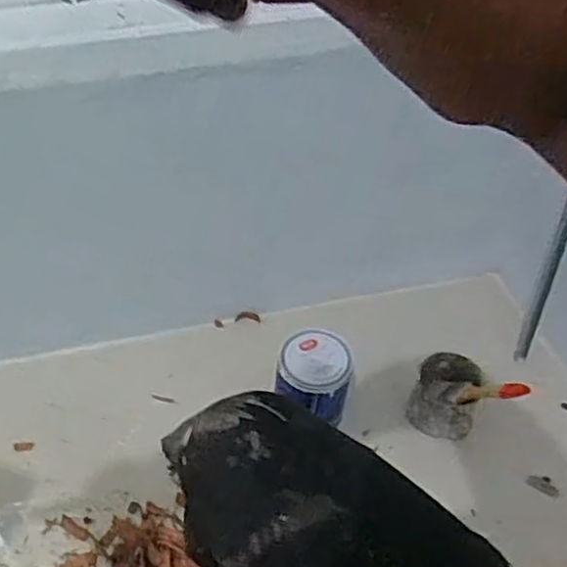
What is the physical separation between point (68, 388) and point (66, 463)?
0.132 meters

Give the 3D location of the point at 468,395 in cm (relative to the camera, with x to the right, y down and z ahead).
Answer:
(27.0, 16.8, 101.5)

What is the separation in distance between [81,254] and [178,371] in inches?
9.50

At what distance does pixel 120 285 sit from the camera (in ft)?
3.807

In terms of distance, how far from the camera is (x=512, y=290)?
1.349 metres

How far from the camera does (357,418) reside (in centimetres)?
106.1

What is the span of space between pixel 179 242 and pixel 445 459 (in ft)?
1.781

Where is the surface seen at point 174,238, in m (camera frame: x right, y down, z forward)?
(-0.178, -0.068, 1.132)

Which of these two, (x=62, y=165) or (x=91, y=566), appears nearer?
(x=91, y=566)

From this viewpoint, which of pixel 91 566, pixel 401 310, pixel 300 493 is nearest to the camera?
pixel 300 493

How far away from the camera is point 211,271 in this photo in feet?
3.939

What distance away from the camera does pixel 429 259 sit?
51.16 inches

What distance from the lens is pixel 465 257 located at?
4.270 ft

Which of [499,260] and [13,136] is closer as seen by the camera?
[13,136]

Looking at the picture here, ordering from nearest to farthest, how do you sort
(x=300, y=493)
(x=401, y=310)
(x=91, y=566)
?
(x=300, y=493) < (x=91, y=566) < (x=401, y=310)

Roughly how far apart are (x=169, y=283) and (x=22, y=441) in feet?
1.202

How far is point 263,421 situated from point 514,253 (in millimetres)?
894

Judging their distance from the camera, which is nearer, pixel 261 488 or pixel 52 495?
pixel 261 488

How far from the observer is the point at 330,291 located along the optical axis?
130.9 cm

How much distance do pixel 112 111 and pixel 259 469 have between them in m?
0.591

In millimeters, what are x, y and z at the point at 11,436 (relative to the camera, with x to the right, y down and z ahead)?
(-411, 230, 991)

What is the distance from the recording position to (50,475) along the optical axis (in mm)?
951

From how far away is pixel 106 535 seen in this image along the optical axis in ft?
2.892
